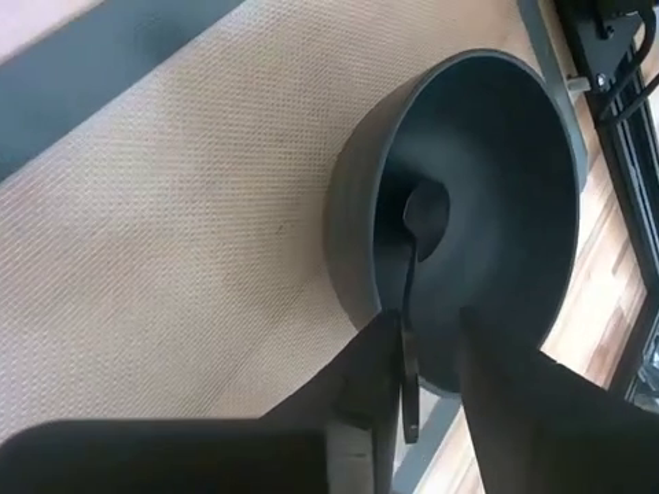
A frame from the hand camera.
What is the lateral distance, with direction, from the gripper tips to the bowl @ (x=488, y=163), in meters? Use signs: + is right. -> 0.04
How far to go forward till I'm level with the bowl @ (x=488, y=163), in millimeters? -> 156
